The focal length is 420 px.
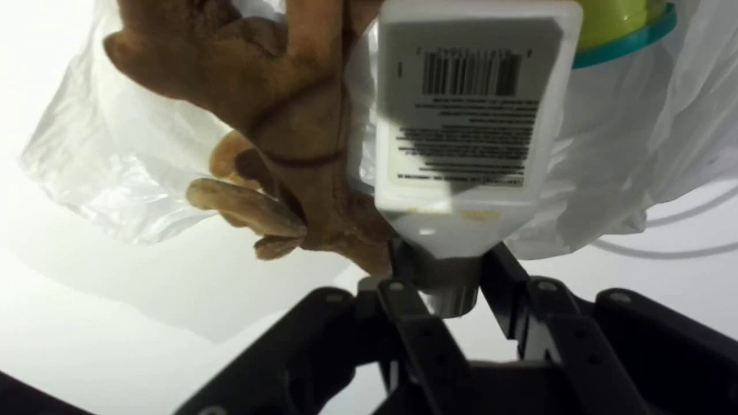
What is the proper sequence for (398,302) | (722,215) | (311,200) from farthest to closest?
(722,215), (311,200), (398,302)

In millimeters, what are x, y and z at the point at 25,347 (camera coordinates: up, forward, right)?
(-129, 400, -327)

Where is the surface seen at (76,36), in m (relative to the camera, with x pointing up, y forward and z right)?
(0.093, 0.225, -0.157)

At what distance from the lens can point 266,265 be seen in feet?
1.05

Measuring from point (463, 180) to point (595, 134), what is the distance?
5.66 inches

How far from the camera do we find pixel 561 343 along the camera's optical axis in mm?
93

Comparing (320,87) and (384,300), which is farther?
(320,87)

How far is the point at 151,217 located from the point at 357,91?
15.5 cm

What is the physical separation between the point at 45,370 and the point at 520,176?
1.653 feet

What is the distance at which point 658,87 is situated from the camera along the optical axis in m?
0.21

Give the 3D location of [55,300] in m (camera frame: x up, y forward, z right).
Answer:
(-0.076, 0.359, -0.267)

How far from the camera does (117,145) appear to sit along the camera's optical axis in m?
0.25

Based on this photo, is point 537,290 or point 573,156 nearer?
point 537,290

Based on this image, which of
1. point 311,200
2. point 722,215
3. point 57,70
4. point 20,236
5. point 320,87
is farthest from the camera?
point 20,236

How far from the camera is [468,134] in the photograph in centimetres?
12.2

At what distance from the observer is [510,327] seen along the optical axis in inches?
5.42

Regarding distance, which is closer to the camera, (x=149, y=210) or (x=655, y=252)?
(x=149, y=210)

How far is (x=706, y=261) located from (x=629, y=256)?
0.183 feet

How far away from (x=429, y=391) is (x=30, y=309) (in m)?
0.42

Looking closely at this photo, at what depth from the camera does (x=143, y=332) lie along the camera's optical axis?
37.9 centimetres

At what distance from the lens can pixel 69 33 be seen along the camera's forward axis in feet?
0.73

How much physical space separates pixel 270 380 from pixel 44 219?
1.001 ft

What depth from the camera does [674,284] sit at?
1.067ft
